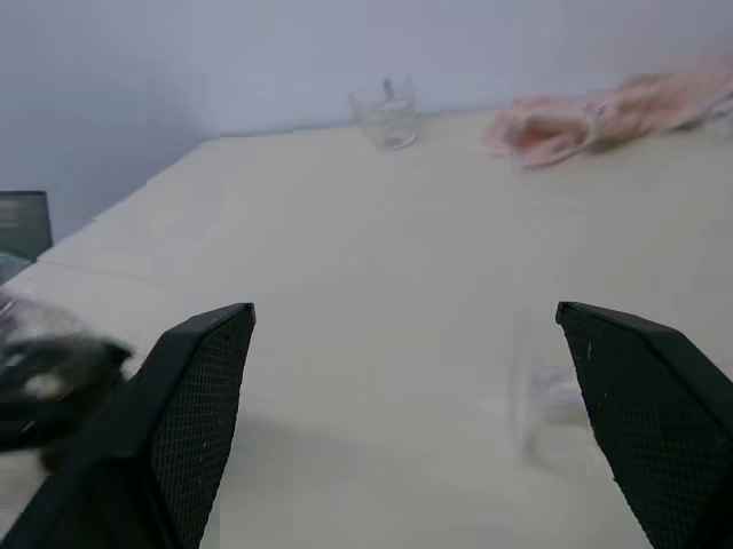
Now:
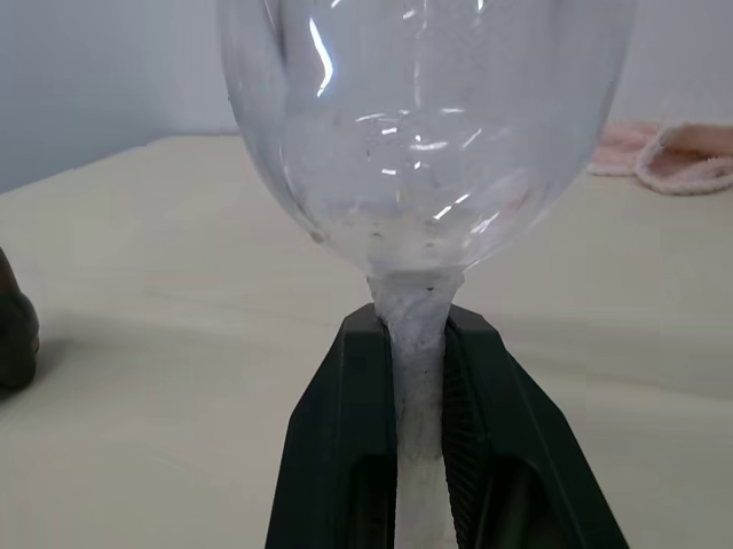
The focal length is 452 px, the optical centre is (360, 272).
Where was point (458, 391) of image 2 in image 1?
on the gripper
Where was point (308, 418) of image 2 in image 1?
on the gripper
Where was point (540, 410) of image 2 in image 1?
on the gripper
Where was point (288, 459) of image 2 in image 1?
on the gripper
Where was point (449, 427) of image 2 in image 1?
on the gripper
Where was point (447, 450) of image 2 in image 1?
on the gripper
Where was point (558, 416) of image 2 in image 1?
on the gripper
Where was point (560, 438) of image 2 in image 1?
on the gripper
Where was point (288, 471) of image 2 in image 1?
on the gripper
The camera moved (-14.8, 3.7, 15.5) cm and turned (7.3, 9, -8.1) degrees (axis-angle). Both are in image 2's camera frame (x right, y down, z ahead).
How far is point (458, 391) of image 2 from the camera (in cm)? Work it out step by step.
Same point in image 1: it moves with the camera, so can't triangulate
Estimated depth ≈ 7.0 cm
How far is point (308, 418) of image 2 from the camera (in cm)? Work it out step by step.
Same point in image 1: it moves with the camera, so can't triangulate
Estimated depth ≈ 6.4 cm
